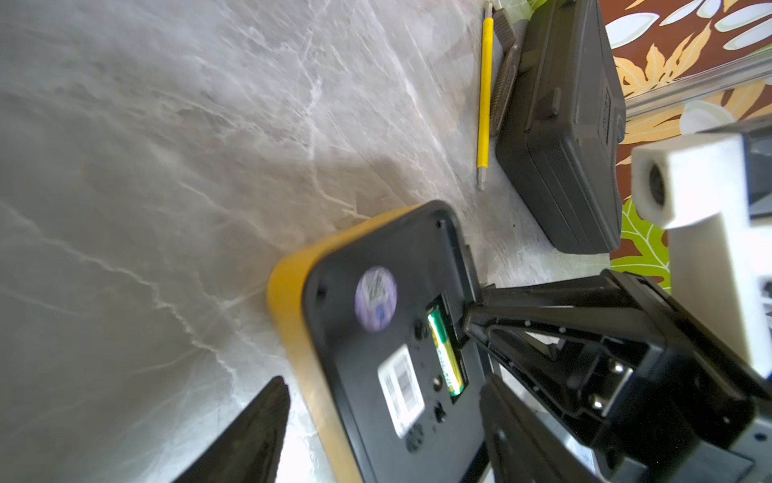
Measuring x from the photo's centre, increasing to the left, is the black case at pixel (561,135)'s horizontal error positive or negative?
Negative.
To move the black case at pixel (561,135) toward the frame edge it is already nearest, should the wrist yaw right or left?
Left.
